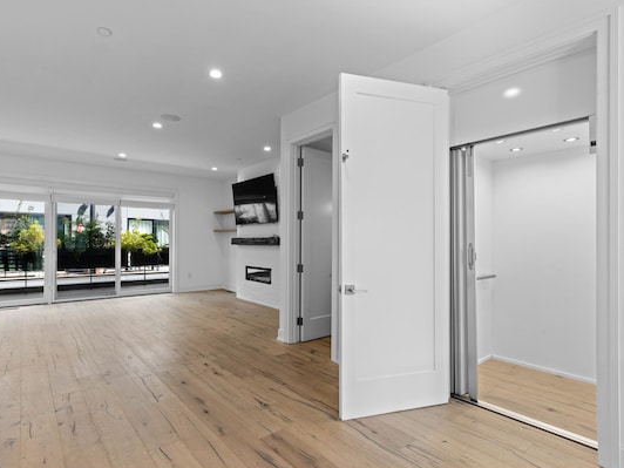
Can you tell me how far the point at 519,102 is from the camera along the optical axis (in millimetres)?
2395

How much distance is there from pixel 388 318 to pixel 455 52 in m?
2.08

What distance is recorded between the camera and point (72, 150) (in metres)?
5.68

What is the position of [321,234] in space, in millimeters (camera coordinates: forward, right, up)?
(4384, 117, -5)

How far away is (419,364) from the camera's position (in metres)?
2.51

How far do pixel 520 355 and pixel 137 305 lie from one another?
6.08 m

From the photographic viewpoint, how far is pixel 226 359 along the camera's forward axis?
344cm

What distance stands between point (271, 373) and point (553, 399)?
236 centimetres

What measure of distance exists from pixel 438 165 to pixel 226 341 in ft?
10.2

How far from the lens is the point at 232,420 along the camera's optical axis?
225cm

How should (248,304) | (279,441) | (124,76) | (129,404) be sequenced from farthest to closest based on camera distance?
(248,304)
(124,76)
(129,404)
(279,441)

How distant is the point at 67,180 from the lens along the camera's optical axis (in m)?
6.37

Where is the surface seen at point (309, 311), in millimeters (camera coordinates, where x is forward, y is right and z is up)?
(4245, -50, -989)

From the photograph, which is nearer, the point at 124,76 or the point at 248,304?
the point at 124,76

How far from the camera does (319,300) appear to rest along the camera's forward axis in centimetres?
436

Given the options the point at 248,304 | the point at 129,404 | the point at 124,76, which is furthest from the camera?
the point at 248,304

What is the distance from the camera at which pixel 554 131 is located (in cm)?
284

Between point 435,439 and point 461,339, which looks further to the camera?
point 461,339

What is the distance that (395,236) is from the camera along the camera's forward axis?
248 cm

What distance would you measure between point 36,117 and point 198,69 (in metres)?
2.70

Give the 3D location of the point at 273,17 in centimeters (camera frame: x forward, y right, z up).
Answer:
(241, -28, 155)

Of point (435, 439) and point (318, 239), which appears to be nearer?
point (435, 439)

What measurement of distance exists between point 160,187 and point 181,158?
1592 millimetres
